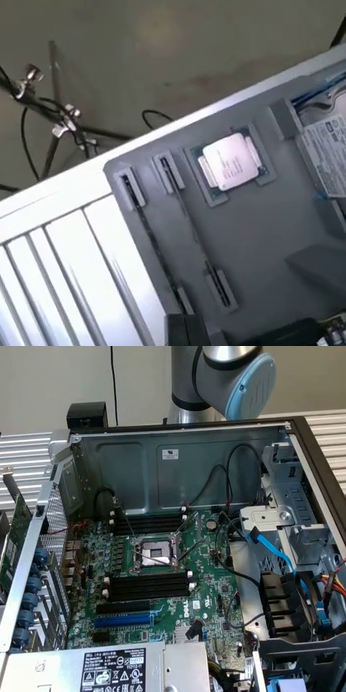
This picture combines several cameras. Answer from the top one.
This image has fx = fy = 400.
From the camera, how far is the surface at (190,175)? Its depth is about 35.7 centimeters.
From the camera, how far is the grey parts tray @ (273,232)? Its depth is about 36.1 centimeters.
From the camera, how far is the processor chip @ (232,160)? Its depth is about 34.9 centimeters.
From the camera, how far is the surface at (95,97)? Its depth is about 121.9 centimeters.
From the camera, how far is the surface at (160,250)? Its depth is about 35.5 centimeters.
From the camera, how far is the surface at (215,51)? Its depth is about 125.5 centimeters.
